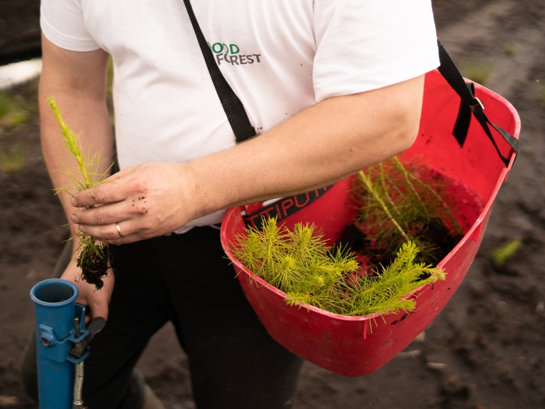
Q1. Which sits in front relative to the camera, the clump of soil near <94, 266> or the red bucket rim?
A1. the red bucket rim

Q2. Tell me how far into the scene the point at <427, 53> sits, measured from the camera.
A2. about 68.4 centimetres

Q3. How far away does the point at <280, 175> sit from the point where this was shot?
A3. about 73.3 centimetres

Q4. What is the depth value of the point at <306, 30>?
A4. about 72.8 centimetres

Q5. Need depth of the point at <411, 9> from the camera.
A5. about 66.5 centimetres

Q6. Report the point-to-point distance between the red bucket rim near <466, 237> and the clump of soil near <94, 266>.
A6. about 43.5 centimetres

